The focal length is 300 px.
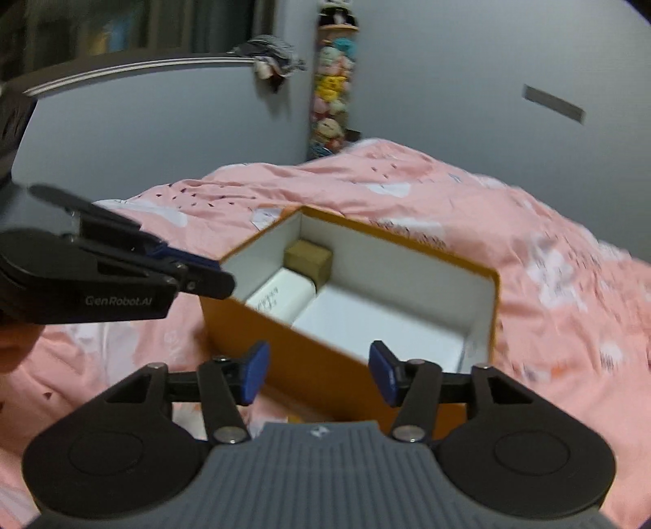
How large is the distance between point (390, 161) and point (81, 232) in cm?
84.1

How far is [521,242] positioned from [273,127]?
5.372 ft

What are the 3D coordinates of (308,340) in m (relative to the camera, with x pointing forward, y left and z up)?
(0.259, 0.010, -0.058)

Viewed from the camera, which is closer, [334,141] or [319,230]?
[319,230]

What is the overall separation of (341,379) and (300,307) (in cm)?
17.4

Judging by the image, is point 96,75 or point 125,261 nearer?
point 125,261

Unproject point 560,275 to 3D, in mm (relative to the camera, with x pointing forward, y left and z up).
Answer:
(499, -511, -5)

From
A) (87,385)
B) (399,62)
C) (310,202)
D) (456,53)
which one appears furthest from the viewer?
(399,62)

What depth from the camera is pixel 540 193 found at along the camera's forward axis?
1.489 metres

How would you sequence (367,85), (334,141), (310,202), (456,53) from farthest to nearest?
(334,141)
(367,85)
(456,53)
(310,202)

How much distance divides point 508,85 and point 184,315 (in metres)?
1.995

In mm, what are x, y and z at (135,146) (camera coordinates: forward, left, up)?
(1098, 833, 572)

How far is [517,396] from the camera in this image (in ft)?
0.215

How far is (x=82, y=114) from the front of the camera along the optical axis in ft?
2.697

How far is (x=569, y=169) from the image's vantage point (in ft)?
4.273

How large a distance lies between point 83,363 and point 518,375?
53.5cm

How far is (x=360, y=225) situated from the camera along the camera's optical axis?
1.390ft

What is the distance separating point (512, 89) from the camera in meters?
1.300

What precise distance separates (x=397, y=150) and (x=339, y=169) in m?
0.379

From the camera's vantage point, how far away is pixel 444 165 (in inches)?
37.94

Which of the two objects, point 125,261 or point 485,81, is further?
point 485,81

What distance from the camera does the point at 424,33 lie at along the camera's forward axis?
1376 mm

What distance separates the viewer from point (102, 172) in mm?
1025
